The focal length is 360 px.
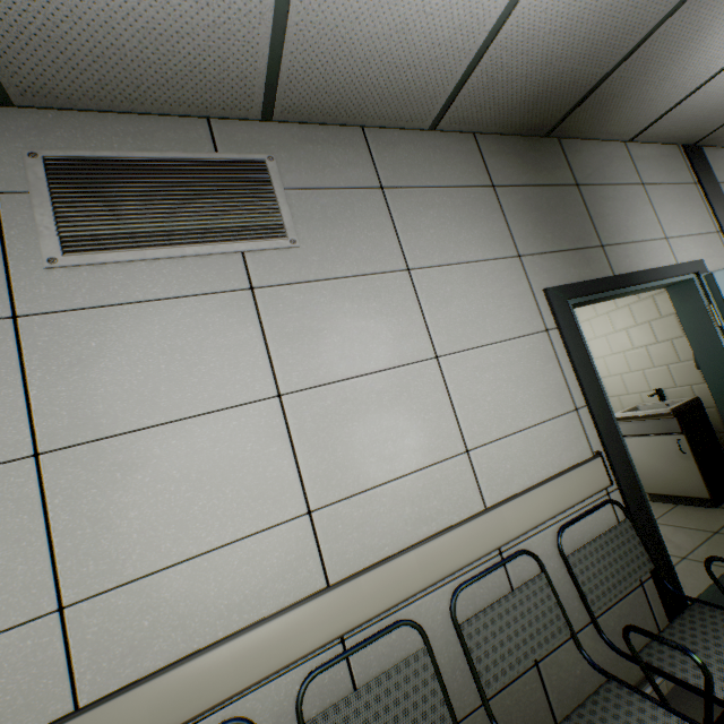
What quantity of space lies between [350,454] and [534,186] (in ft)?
7.19

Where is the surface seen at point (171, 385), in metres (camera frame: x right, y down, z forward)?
(-0.73, 0.09, 1.39)

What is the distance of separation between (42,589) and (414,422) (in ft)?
4.72

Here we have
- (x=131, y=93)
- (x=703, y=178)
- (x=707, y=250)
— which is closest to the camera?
(x=131, y=93)

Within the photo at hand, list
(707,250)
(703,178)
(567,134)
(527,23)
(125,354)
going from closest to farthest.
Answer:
(125,354) < (527,23) < (567,134) < (707,250) < (703,178)

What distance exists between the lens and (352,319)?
173cm

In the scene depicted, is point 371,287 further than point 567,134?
No

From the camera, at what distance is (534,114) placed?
233cm

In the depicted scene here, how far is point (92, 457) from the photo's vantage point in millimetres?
1246

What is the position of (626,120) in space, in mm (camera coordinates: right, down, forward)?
(1961, -1793, 2688)

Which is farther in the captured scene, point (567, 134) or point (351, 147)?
point (567, 134)

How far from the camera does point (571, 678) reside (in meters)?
1.69

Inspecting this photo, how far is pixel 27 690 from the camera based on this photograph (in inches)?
41.8

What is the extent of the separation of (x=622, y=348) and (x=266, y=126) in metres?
4.40

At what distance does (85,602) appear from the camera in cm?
115

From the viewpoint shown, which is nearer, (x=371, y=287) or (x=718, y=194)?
(x=371, y=287)

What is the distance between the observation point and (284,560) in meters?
1.38

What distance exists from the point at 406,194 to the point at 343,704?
2.30 meters

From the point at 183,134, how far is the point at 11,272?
911 mm

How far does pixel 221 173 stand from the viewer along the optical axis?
1645 mm

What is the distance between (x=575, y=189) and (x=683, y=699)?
9.90ft

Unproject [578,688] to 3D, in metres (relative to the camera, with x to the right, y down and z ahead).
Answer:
(1.01, 1.52, 1.69)

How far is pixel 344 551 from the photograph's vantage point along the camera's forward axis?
1466 mm
